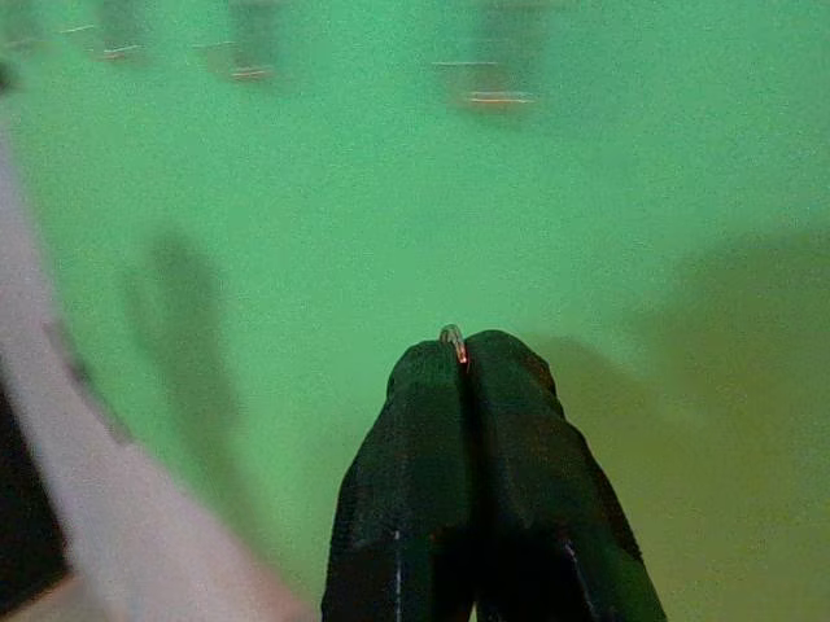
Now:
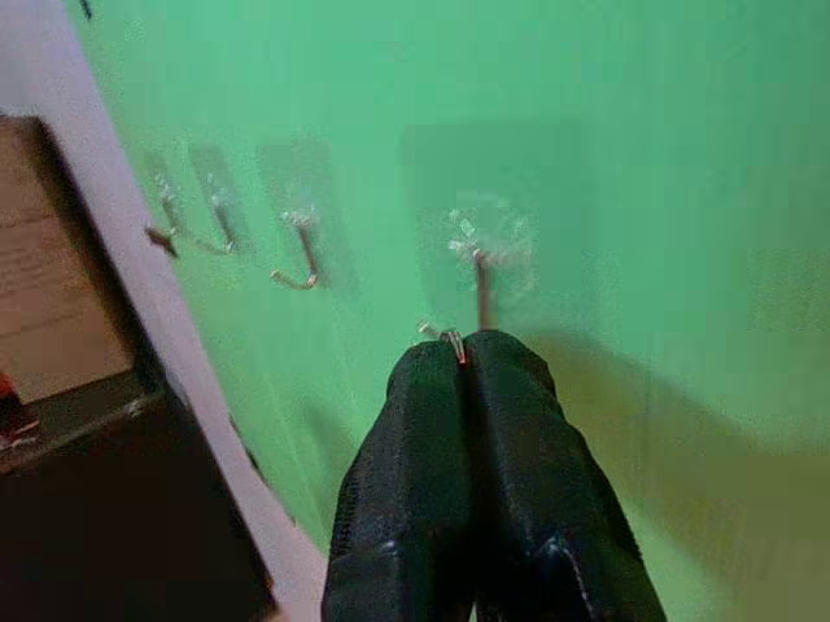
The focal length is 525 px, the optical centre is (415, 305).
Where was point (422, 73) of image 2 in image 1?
out of view
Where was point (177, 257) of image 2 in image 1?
[15, 92]
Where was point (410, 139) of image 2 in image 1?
out of view
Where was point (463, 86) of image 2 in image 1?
out of view
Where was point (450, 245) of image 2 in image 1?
out of view
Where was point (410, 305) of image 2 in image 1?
[392, 84]
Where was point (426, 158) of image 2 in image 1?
out of view
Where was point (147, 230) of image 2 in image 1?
out of view
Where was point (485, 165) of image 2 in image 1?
out of view
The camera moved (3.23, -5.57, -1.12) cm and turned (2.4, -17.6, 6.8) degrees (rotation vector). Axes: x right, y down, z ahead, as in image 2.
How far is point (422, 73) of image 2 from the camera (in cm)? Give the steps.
In image 1: out of view, so can't triangulate
Depth ≈ 11.0 cm
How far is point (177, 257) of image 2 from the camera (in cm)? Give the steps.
In image 1: (15, 92)
Lens distortion: small
Without the rotation = (15, 92) rotated by (-2.4, 17.6, -6.8) degrees = (214, 180)
Shift in y = 180 - 257 = -77 px
Pixels from centre = 180 - 305 = -125 px
Depth = (focal length × move down - pixels from centre × move ahead) / shift = (525 × (-5.57) - (-125) × (-1.12)) / (-77) = (-2924.25 - 140) / (-77) = -3064.25 / (-77) = 39.8 cm
